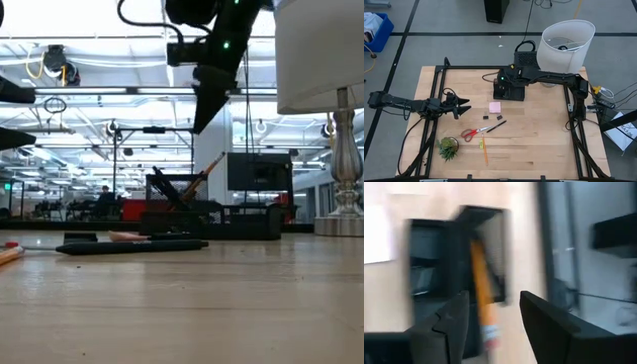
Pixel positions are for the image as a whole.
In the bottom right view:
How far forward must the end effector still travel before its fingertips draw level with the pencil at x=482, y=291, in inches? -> 2.9 in
